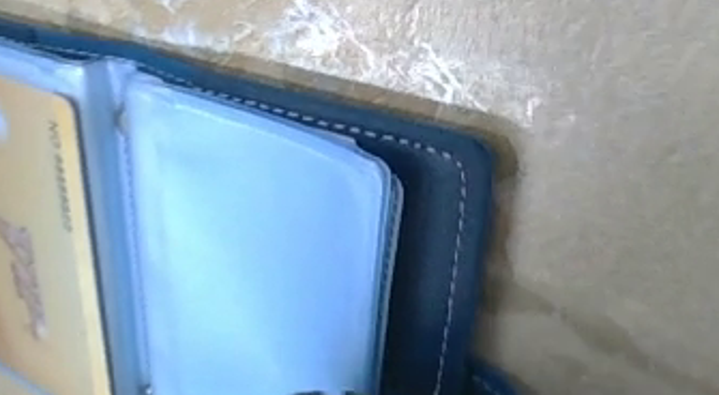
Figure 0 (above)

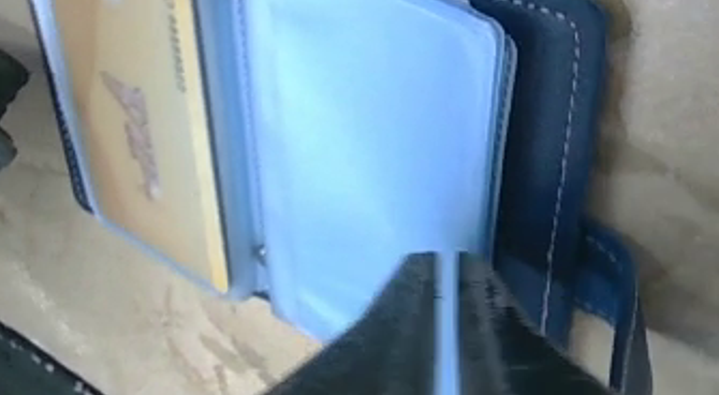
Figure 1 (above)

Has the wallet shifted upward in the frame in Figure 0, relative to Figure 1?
No.

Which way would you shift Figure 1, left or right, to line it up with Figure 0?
Left.

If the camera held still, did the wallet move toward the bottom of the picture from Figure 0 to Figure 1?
No.

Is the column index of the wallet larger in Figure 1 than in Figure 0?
Yes.

